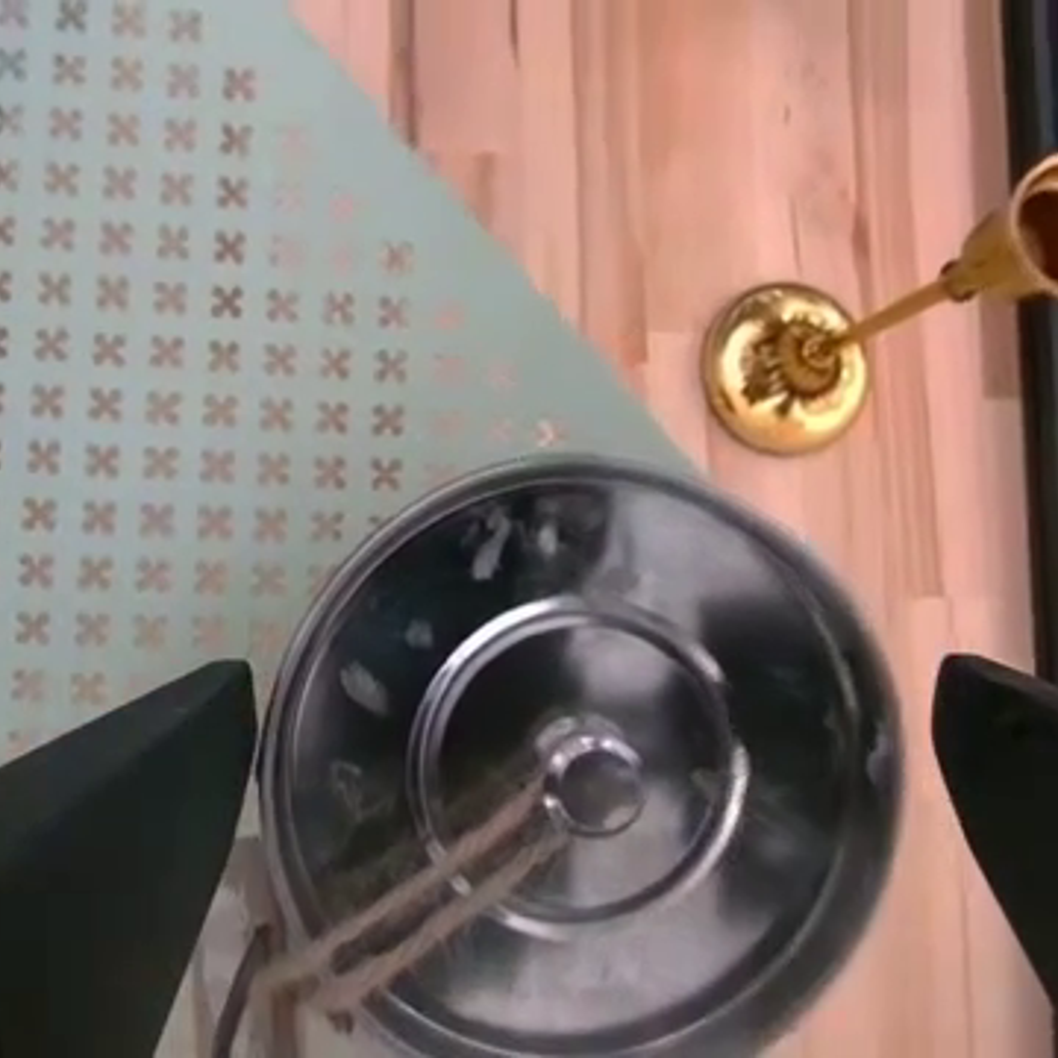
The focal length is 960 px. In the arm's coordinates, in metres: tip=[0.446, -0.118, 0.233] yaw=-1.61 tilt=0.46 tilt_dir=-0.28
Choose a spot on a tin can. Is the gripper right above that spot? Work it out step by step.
Tin can: at (577, 792)
Where the gripper would land: (604, 701)
Offset right in the picture ≈ -0.005 m
Offset up in the picture ≈ -0.009 m
Picture right, in the arm's axes = (cos(yaw), sin(yaw)) = (cos(-1.61), sin(-1.61)) = (-0.039, -0.999)
Picture up, in the arm's axes = (-sin(yaw), cos(yaw)) = (0.999, -0.039)
Move = offset right × picture right + offset up × picture up = -0.005 × (-0.039, -0.999) + (-0.009) × (0.999, -0.039) = (-0.009, 0.005) m
Goal = tip + move = (0.446, -0.118) + (-0.009, 0.005) = (0.437, -0.113) m
Distance to move = √((-0.009)² + 0.005²) = 0.010 m
Lined up (within 0.02 m)? 0.010 < 0.02, so yes
